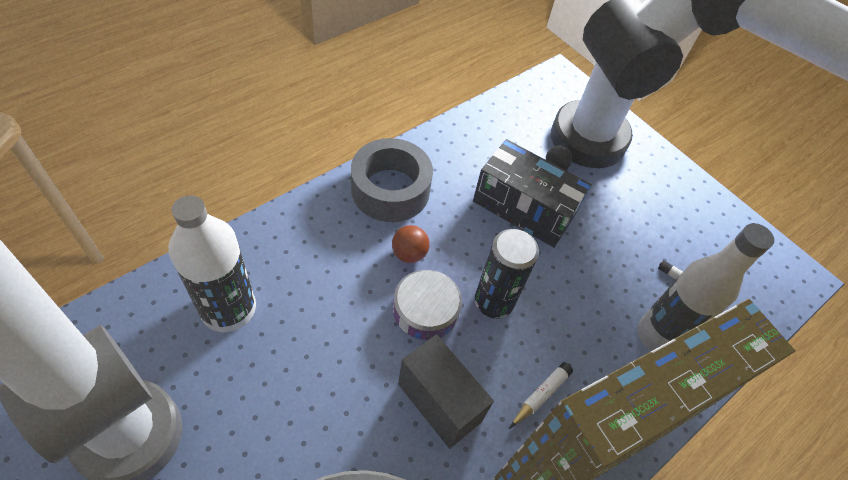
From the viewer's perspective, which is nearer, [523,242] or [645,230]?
[523,242]

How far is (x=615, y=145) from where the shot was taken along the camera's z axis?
0.909 meters

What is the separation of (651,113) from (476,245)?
4.416 feet

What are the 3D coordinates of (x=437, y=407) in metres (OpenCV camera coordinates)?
(0.014, 0.176, 0.628)

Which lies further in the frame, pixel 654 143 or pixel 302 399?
pixel 654 143

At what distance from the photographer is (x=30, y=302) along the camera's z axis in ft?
1.376

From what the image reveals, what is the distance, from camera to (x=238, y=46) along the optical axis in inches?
75.57

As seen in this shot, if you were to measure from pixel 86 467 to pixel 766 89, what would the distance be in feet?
7.280

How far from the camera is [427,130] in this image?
0.938 meters

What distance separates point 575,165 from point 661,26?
24.0cm

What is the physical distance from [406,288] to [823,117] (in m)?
1.901

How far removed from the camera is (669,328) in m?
0.712

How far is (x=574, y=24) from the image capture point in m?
2.006

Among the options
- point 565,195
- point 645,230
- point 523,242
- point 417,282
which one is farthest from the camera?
point 645,230

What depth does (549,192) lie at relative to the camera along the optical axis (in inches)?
31.35

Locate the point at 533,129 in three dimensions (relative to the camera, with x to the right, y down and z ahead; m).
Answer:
(0.176, -0.178, 0.961)

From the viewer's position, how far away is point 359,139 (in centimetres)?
174.8

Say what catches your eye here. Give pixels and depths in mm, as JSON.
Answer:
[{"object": "box", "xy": [530, 192], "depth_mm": 793}, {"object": "block", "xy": [443, 391], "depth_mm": 628}]
